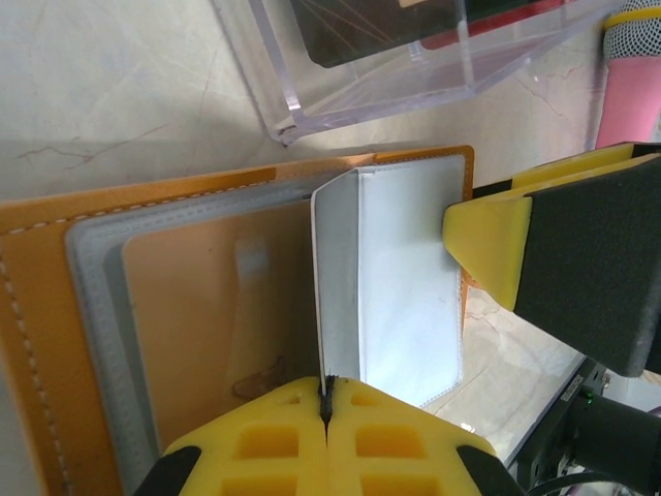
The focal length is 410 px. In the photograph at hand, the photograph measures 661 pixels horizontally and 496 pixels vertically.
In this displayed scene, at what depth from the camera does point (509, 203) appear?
11.5cm

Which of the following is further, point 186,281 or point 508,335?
point 508,335

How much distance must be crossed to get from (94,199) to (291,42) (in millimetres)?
62

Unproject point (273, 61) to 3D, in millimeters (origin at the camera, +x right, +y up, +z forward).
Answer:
(-13, 47, 100)

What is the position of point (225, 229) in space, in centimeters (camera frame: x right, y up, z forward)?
(-2.3, 0.4, 9.3)

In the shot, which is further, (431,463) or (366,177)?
(366,177)

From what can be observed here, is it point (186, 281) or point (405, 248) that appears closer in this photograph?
point (186, 281)

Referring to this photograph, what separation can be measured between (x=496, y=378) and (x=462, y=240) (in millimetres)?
140

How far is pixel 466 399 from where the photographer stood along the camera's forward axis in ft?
0.700

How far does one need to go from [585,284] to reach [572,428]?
297mm

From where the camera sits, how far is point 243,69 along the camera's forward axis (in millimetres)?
95

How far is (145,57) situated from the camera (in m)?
0.080

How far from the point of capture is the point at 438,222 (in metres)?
0.146

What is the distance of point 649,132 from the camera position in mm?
260

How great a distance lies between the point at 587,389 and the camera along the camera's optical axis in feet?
1.148

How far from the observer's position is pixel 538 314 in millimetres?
118

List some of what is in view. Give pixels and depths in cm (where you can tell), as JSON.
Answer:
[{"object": "card holder", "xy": [36, 331], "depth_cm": 7.2}, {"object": "pink cylinder", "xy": [628, 93], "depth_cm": 25.6}, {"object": "credit cards", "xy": [377, 26]}, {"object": "clear box", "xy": [341, 98]}]

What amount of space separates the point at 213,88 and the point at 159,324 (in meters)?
0.053
